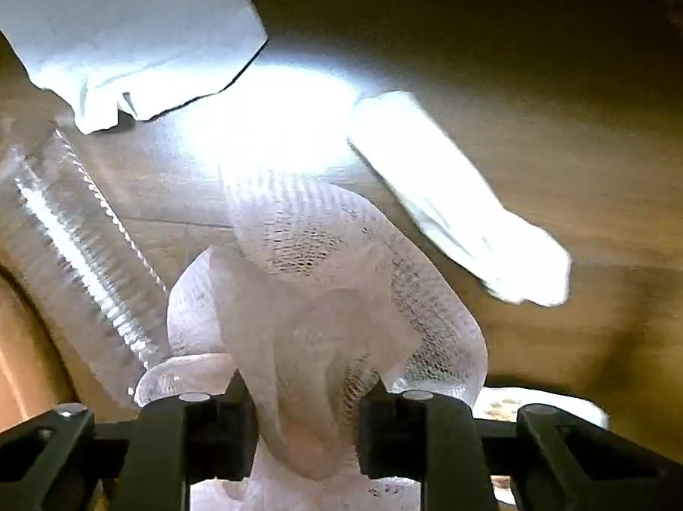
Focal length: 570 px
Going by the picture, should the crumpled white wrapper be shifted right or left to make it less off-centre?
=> Left.
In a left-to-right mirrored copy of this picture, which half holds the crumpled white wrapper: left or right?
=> Left.
